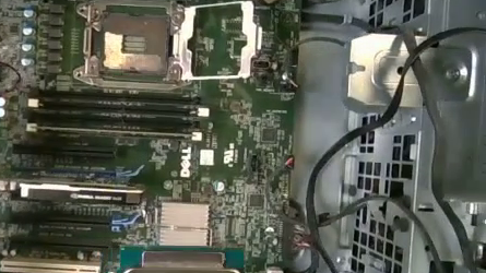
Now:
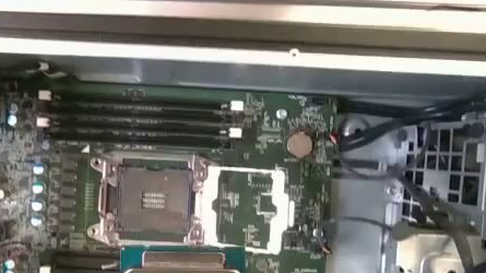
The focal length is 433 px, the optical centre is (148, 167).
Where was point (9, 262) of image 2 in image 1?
[0, 100]
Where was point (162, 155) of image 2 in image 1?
[142, 2]
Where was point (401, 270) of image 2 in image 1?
[355, 68]
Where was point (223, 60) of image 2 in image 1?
out of view
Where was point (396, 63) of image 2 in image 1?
out of view
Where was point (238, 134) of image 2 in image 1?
out of view
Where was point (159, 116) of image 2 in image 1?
out of view
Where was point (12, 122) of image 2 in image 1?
out of view
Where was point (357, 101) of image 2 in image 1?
out of view
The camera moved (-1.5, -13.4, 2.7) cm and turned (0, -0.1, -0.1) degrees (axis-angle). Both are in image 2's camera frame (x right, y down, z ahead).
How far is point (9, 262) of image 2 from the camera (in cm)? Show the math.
Match in image 1: (0, 100)
Lens distortion: small
With the camera's turn undone = (0, 100) rotated by (0, 0.1, 0.1) degrees = (1, 100)
Shift in y = 100 - 262 = -162 px
Pixels from centre = 100 - 167 = -67 px
Depth = (focal length * move down - pixels from centre * move ahead) / shift = (433 * (-13.4) - (-67) * 2.7) / (-162) = (-5802.2 - (-180.9)) / (-162) = -5621.3 / (-162) = 34.7 cm
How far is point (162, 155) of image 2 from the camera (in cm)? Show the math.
Match in image 1: (142, 2)
Lens distortion: small
With the camera's turn undone = (142, 2) rotated by (0, 0.1, 0.1) degrees = (143, 2)
Shift in y = 2 - 155 = -153 px
Pixels from centre = 2 - 167 = -165 px
Depth = (focal length * move down - pixels from centre * move ahead) / shift = (433 * (-13.4) - (-165) * 2.7) / (-153) = (-5802.2 - (-445.5)) / (-153) = -5356.7 / (-153) = 35.0 cm
